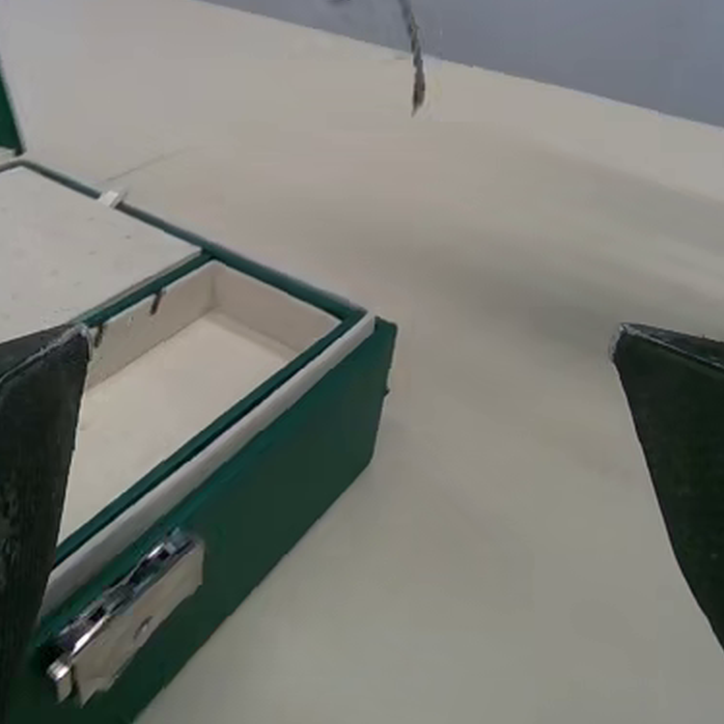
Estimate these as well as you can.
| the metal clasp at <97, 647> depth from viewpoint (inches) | 5.4 |
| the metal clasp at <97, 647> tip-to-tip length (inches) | 1.4 |
